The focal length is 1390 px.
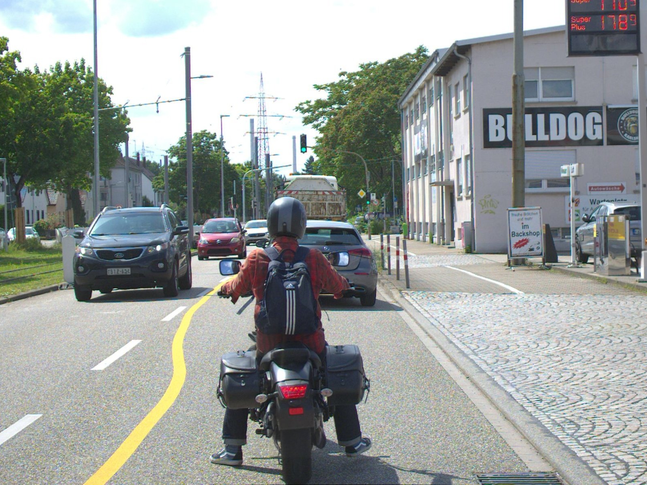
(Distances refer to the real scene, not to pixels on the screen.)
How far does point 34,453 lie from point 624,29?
18319 mm

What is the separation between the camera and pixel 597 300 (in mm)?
22171

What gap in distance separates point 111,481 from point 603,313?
12.7 m

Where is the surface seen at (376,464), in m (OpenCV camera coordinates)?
(0.32, 1.34, 8.40)

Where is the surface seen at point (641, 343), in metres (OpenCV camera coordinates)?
(3.47, 1.10, 15.10)

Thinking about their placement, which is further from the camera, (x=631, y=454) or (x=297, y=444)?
(x=631, y=454)

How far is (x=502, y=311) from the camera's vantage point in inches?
819

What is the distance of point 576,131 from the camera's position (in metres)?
49.1

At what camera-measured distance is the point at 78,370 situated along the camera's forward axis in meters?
13.6

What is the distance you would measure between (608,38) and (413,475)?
18008 mm

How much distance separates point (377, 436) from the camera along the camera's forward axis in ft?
31.9

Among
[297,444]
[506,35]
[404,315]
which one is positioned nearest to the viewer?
[297,444]

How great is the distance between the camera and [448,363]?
566 inches

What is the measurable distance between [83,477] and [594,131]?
140 feet

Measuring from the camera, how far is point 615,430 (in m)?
9.64

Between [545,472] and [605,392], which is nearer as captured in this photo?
[545,472]

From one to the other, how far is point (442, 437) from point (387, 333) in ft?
27.3

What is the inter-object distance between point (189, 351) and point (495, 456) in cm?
736

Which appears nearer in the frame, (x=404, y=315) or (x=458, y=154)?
(x=404, y=315)

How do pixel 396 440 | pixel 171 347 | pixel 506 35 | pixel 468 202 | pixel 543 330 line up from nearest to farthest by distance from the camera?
pixel 396 440, pixel 171 347, pixel 543 330, pixel 506 35, pixel 468 202

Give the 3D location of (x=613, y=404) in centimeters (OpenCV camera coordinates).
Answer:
(228, 126, 1086)

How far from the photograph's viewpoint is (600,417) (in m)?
10.2

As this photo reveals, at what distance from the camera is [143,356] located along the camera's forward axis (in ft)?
49.4
